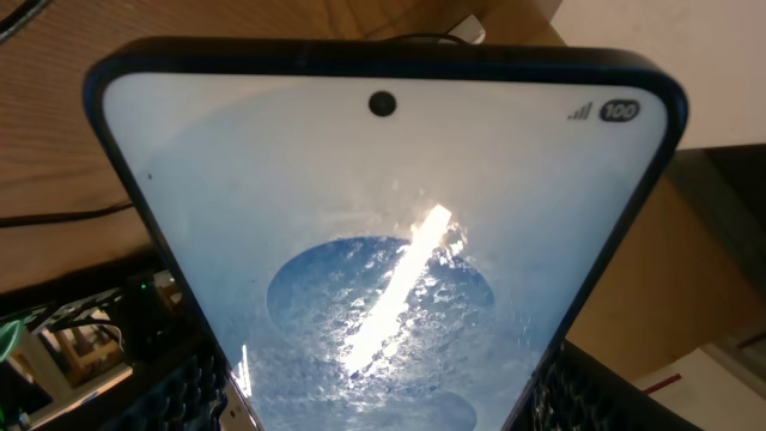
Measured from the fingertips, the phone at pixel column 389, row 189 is 5.0 centimetres away.
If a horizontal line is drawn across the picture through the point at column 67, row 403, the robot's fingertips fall above it.
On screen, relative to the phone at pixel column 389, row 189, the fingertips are lower.
